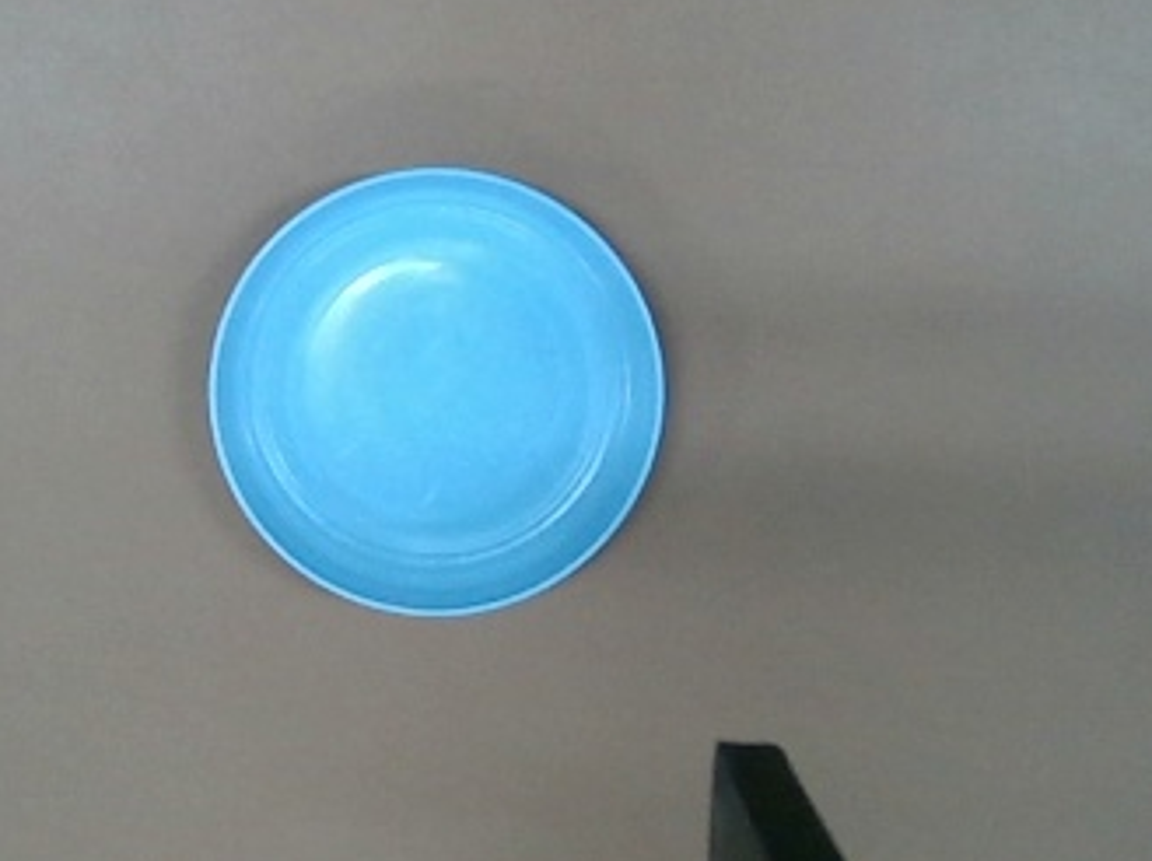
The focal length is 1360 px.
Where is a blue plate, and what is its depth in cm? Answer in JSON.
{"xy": [435, 348], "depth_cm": 61.5}
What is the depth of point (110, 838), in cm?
64.7
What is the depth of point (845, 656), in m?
0.634
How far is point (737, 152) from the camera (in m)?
0.610
